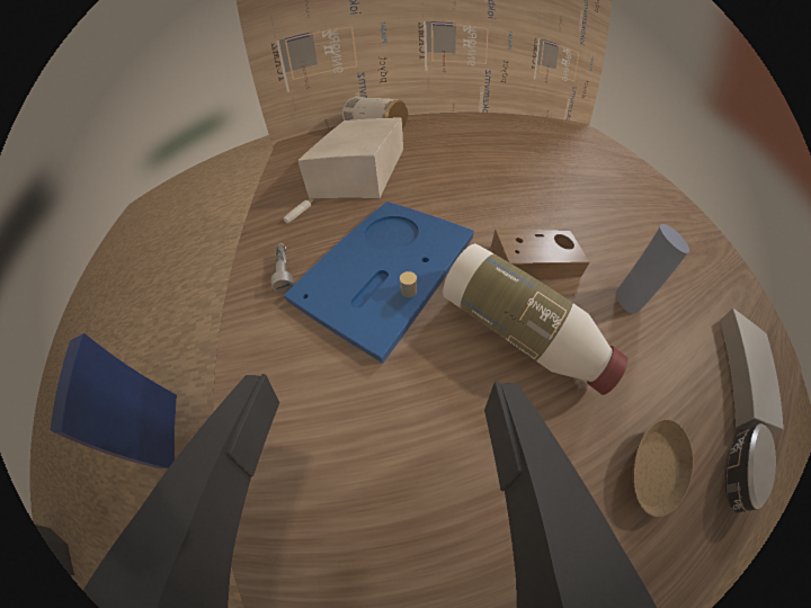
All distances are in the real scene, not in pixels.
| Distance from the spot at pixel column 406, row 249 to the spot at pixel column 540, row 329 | 13 centimetres |
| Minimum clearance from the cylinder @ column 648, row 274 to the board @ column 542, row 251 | 4 centimetres |
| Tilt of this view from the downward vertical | 36 deg |
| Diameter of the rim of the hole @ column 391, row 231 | 5 centimetres |
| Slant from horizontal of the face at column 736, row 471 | 90 deg |
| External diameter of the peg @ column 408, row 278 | 1 centimetre |
